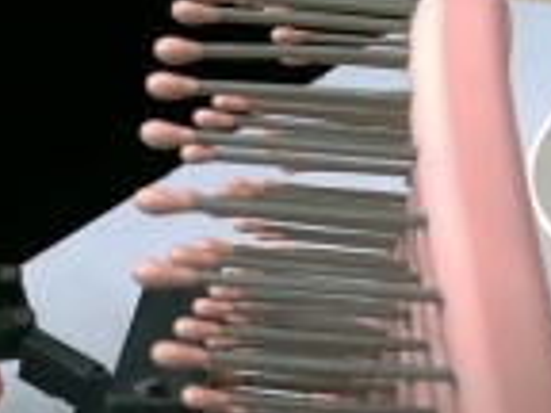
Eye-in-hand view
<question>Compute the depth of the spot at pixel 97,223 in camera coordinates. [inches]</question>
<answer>Close to 19.7 in.</answer>
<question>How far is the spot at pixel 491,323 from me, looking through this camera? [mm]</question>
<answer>Maybe 65 mm.</answer>
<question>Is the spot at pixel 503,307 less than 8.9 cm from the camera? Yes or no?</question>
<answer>yes</answer>
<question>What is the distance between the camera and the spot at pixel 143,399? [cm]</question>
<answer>That's 7.7 cm.</answer>
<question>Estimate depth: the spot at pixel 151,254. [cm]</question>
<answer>45.6 cm.</answer>
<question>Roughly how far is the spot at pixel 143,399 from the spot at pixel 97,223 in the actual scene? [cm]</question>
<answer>Roughly 43.4 cm in a straight line.</answer>
